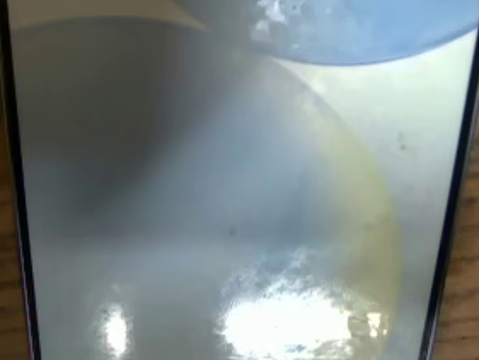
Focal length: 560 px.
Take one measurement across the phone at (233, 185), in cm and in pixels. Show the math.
Physical span: about 7.5 cm
Edges: (16, 185), (459, 185)
Apparent span = 459 - 16 = 443 px
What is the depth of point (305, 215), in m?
0.095
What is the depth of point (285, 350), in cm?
10.4
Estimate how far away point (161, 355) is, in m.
0.105
